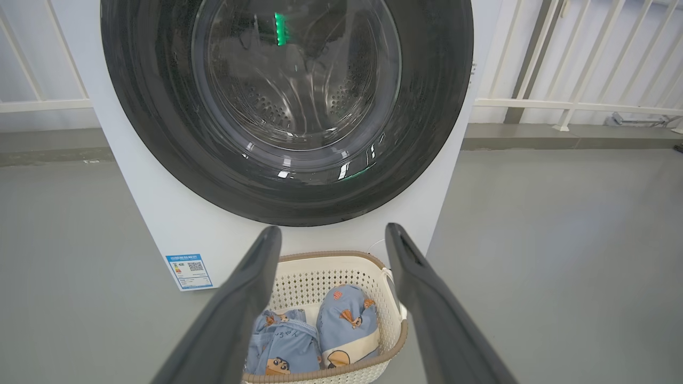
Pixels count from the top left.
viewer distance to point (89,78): 13.0 inches
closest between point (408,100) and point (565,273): point (408,100)
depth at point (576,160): 51.7 inches
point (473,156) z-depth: 51.6 inches
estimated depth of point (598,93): 55.2 inches
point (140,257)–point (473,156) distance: 54.5 inches
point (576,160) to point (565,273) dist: 37.7 inches
